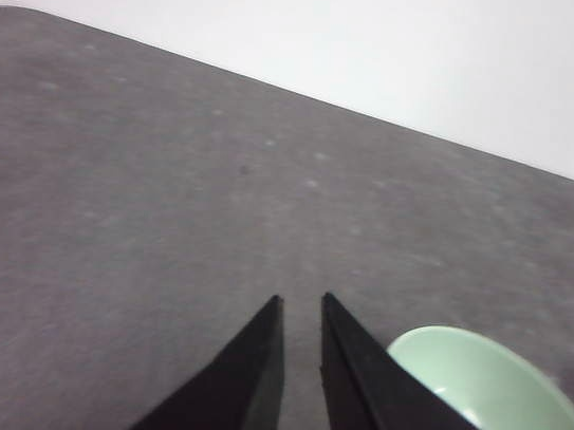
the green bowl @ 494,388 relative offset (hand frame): right: 4.8 in / down: 6.2 in / forward: 5.7 in
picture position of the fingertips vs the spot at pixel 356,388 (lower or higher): higher
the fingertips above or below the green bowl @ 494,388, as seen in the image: above
